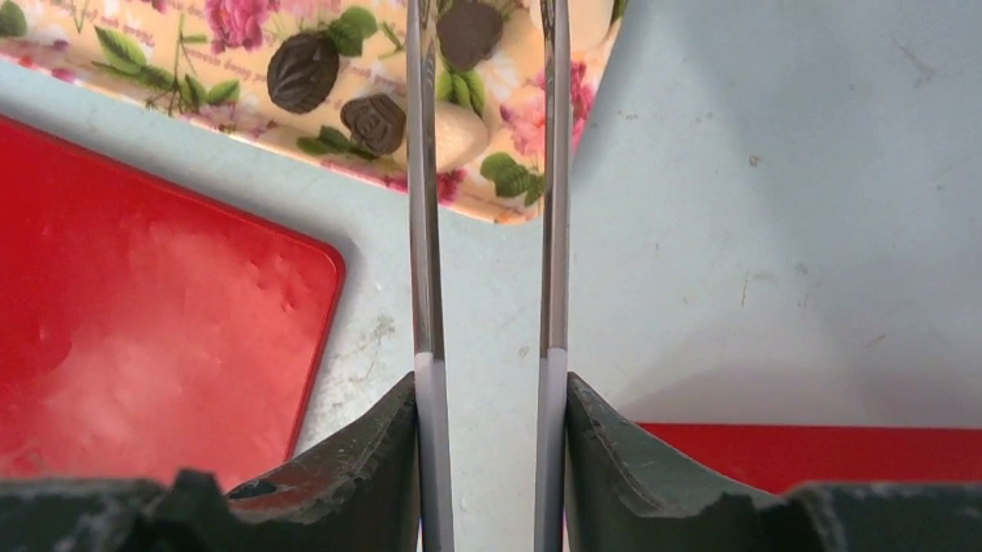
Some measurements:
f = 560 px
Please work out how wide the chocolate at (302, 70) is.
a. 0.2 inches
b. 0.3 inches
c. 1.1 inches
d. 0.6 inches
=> c
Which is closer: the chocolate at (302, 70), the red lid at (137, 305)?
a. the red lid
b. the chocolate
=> b
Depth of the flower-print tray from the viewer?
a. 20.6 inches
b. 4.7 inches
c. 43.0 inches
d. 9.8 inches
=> d
